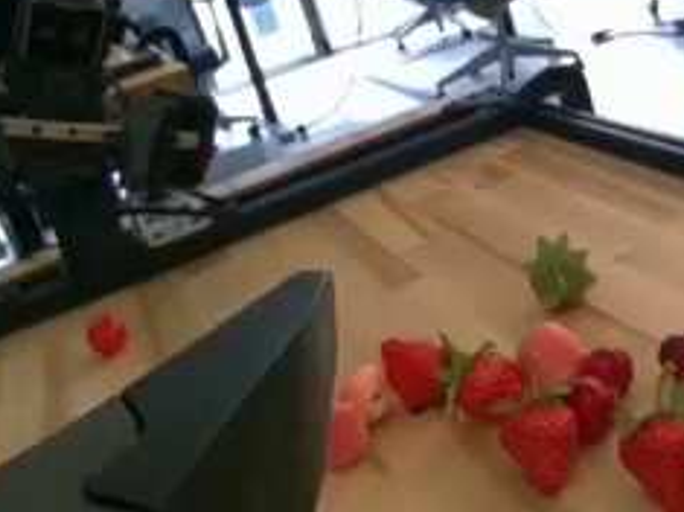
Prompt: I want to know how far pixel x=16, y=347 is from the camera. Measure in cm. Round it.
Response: 71 cm

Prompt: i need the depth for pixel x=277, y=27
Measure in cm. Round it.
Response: 526 cm

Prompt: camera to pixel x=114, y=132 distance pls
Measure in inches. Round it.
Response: 23 in

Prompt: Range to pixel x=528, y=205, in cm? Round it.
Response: 65 cm

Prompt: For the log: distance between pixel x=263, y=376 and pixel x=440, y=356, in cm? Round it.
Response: 39 cm

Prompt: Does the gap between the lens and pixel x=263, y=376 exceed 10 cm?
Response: No

